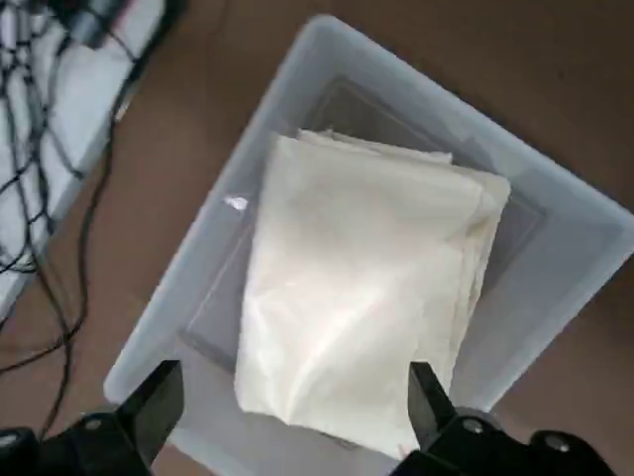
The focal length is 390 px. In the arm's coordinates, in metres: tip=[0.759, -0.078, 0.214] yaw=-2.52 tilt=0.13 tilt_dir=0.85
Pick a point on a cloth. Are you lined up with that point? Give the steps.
Cloth: at (372, 240)
Spot straight below the gripper: (334, 282)
Gap right in the picture ≈ 0.028 m
Gap up in the picture ≈ 0.033 m
Picture right, in the arm's axes = (cos(yaw), sin(yaw)) = (cos(-2.52), sin(-2.52)) = (-0.813, -0.582)
Picture up, in the arm's axes = (-sin(yaw), cos(yaw)) = (0.582, -0.813)
Move = gap right × picture right + gap up × picture up = 0.028 × (-0.813, -0.582) + 0.033 × (0.582, -0.813) = (-0.004, -0.043) m
New position = tip + move = (0.759, -0.078) + (-0.004, -0.043) = (0.755, -0.121) m
Length of the move = √((-0.004)² + (-0.043)²) = 0.043 m
Lined up (within 0.02 m)? 0.043 ≥ 0.02, so no
